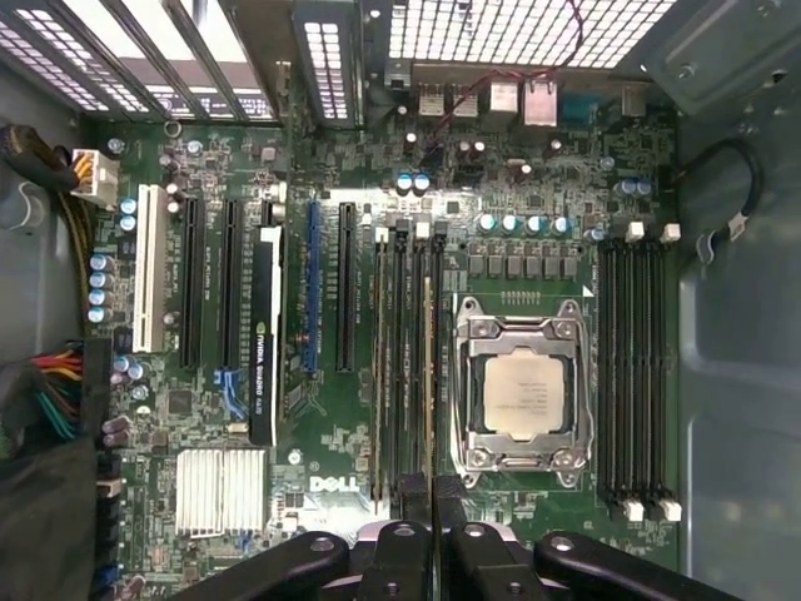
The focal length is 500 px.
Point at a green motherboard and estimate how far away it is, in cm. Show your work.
Position in the image: (377, 344)
Opposite edges: (136, 361), (600, 344)
Span in the image = √((600 − 136)² + (361 − 344)²) = 464 px
True span ≈ 25.3 cm
Distance = focal length × true span ÷ span in the image = 500 × 25.3 ÷ 464 = 27.3 cm
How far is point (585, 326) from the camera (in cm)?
27.5
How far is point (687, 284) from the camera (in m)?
0.277
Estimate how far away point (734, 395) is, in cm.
23.8
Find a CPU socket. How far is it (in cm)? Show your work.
Position in the image: (521, 418)
Opposite edges: (521, 317), (521, 470)
Span in the image = 470 − 317 = 153 px
True span ≈ 8.2 cm
Distance = focal length × true span ÷ span in the image = 500 × 8.2 ÷ 153 = 26.8 cm
